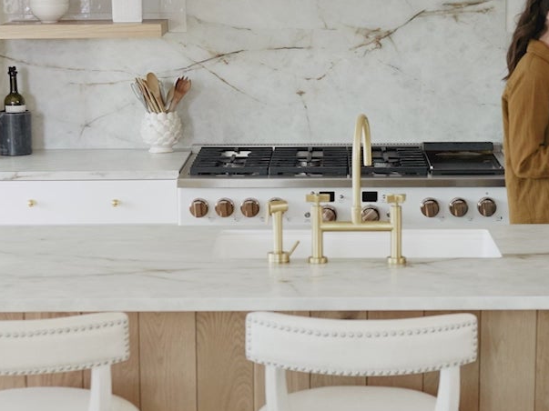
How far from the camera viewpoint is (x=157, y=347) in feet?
11.5

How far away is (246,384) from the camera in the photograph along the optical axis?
3.51 metres

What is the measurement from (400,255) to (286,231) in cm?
52

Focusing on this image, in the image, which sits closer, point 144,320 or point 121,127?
point 144,320

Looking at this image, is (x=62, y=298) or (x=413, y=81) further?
(x=413, y=81)

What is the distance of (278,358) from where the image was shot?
9.82 feet

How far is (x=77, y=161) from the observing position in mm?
5675

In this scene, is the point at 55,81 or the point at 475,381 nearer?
the point at 475,381

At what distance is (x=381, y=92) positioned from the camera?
5952 millimetres

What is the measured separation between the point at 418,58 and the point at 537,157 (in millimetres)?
1844

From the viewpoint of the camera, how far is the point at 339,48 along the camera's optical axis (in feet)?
19.4

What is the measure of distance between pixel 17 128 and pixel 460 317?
10.4 feet

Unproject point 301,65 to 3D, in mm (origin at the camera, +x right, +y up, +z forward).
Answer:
(111, 563, 5945)

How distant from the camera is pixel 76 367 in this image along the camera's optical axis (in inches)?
119

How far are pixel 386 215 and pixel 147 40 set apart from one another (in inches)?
52.3

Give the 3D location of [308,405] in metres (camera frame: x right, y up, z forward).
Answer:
(0.07, -0.44, 3.23)

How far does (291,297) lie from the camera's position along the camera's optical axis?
10.7ft

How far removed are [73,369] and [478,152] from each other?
2960 millimetres

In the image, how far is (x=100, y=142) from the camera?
605cm

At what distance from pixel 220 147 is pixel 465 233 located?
7.02 ft

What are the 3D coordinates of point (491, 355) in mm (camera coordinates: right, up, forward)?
(513, -357, 3470)
